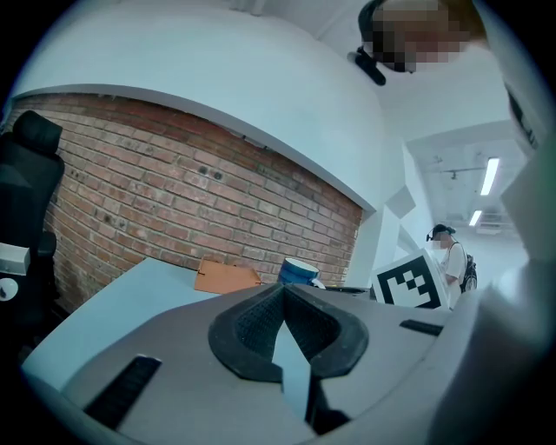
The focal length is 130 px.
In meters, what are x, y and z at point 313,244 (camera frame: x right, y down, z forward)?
(0.202, 0.141, 0.776)

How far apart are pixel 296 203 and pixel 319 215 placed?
0.18 metres

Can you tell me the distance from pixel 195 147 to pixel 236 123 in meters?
0.22

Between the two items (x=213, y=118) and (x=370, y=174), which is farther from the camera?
(x=370, y=174)

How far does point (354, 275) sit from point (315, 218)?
1.823 ft

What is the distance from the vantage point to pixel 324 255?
0.82 m

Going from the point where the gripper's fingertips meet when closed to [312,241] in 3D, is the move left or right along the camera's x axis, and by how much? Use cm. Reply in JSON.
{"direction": "right", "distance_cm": 18.7}

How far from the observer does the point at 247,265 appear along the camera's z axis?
0.61m

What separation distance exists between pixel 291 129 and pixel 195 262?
0.74 meters

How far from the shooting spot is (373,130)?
0.88m

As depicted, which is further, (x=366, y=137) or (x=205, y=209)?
(x=366, y=137)

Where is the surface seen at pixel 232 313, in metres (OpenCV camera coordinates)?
(-0.026, 0.051, 0.062)

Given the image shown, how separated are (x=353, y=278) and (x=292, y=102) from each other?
47.22 inches

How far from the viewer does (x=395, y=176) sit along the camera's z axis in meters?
0.78

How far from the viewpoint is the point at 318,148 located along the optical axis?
0.60 m

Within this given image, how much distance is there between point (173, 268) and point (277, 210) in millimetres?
548

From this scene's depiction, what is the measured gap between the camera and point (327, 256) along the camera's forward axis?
0.83 meters

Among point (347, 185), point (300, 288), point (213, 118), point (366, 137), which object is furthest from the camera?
point (366, 137)

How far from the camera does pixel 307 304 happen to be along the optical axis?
0.253ft

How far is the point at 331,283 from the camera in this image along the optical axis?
0.86m

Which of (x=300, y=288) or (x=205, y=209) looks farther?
(x=205, y=209)

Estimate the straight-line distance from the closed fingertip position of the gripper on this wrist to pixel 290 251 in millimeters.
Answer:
612

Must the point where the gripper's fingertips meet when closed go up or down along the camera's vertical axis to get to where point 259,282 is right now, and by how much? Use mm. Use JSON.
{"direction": "down", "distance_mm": 181}

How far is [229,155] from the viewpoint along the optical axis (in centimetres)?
55.7

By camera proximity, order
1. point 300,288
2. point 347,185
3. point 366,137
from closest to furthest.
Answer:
point 300,288
point 347,185
point 366,137

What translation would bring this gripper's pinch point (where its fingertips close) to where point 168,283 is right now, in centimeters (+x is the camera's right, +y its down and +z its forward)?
(-37.6, 15.4, 22.5)

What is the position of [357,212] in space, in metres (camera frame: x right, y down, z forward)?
(0.619, -0.071, 0.959)
